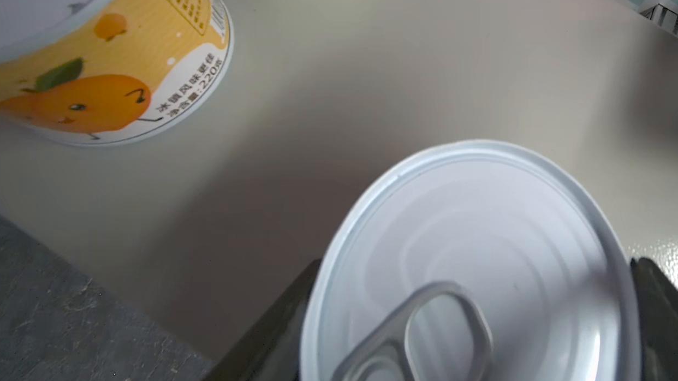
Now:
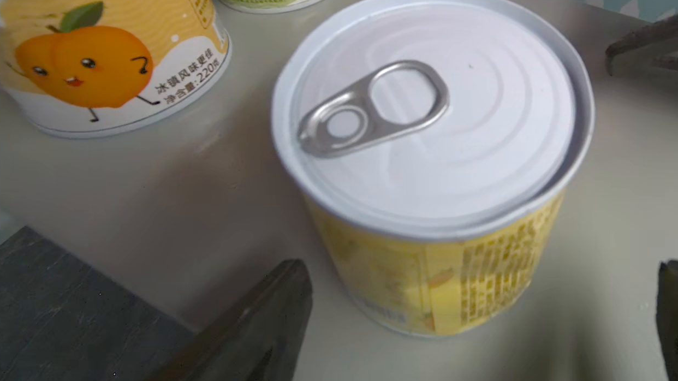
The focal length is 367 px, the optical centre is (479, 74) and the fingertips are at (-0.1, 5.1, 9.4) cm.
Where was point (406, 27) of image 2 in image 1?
[445, 206]
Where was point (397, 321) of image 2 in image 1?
out of view
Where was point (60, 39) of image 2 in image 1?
[39, 97]
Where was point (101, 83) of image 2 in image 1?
[96, 117]
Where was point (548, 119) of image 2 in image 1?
[591, 378]
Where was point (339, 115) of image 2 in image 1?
[374, 374]
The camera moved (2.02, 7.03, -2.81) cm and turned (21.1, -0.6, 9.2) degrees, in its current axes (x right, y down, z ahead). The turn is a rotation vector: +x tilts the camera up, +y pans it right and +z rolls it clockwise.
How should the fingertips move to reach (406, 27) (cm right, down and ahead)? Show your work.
In image 1: (445, 206)
Lens distortion: small
Corrected for the turn = (445, 206) rotated by (-21.1, 0.6, -9.2) degrees = (481, 396)
Parallax in y = 396 − 27 = 369 px
Pixels from centre = 396 − 74 = 322 px
Depth = (focal length × move down − pixels from centre × move ahead) ÷ parallax = (367 × 7.03 − 322 × (-2.81)) ÷ 369 = (2580.01 − (-904.82)) ÷ 369 = 3484.83 ÷ 369 = 9.4 cm
Right of the camera = (x − centre x) × depth ÷ focal length = (406 − 479) × 9.4 ÷ 367 = -1.9 cm
Down from the camera = (y − centre y) × depth ÷ focal length = (27 − 74) × 9.4 ÷ 367 = -1.2 cm
Offset = (right, down, depth) − fingertips = (-1.9, -1.2, 9.4) − (-0.1, 5.1, 9.4) = (-1.8, -6.3, 0.0) cm
Between the fingers? no
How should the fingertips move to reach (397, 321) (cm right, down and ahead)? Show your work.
In image 1: out of view, so can't triangulate
Estimated depth ≈ 9.8 cm
Right of the camera ≈ -2.2 cm
Down from the camera ≈ 6.2 cm
Offset = (right, down, depth) − fingertips = (-2.2, 6.2, 9.8) − (-0.1, 5.1, 9.4) = (-2.1, 1.1, 0.4) cm
Between the fingers? maybe
